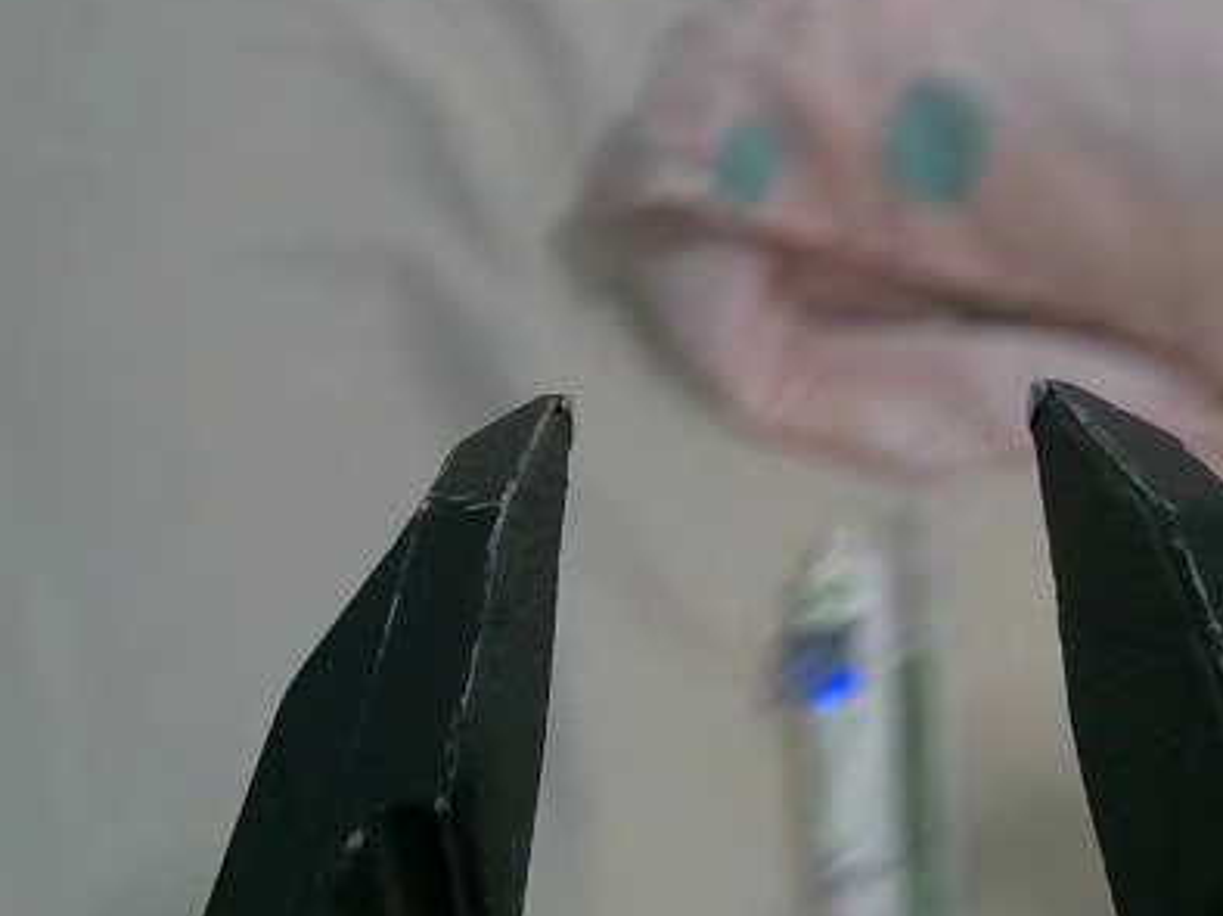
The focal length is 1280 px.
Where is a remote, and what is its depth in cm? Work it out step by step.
Location: (858, 777)
Opposite edges: (787, 782), (947, 763)
Apparent size = sqrt((947 - 787)^2 + (782 - 763)^2) = 161 px
Physical size ≈ 4.7 cm
Distance = focal length * physical size / apparent size = 1280 * 4.7 / 161 = 37.4 cm
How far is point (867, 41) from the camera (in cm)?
42.1
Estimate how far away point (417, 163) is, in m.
0.54
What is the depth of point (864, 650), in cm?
38.9
